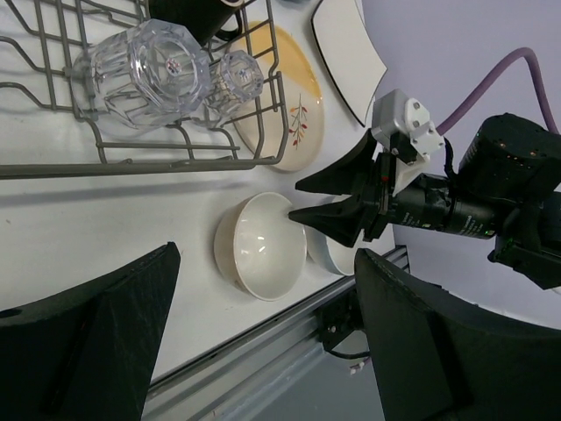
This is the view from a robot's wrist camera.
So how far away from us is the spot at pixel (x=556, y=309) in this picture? 65.1 cm.
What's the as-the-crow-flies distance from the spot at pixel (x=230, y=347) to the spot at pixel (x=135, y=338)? 31.0 cm.
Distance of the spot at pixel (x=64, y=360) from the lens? 7.2 cm.
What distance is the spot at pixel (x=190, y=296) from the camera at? 36.0 cm.
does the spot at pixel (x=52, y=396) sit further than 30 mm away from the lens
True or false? True.
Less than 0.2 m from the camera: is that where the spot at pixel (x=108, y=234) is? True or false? False.
